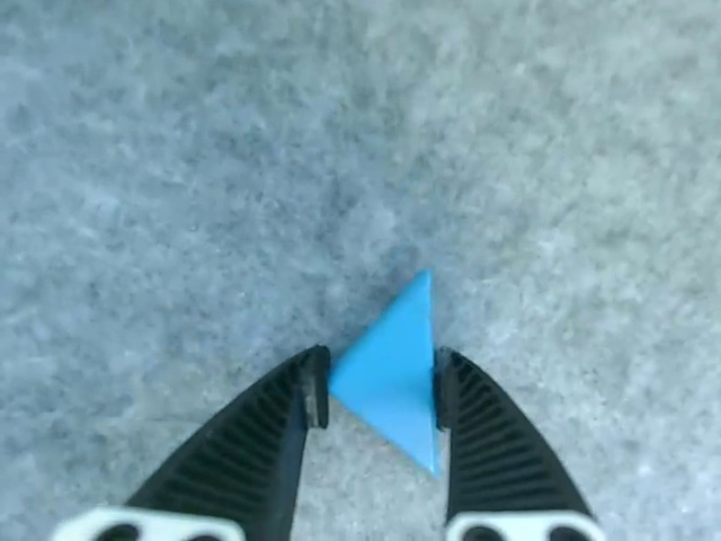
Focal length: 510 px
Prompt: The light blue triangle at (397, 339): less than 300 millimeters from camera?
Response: Yep.

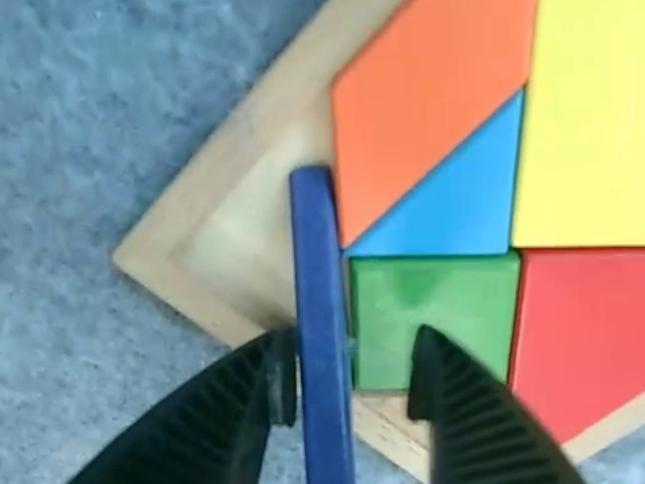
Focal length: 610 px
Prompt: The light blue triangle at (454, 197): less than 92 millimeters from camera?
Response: Nope.

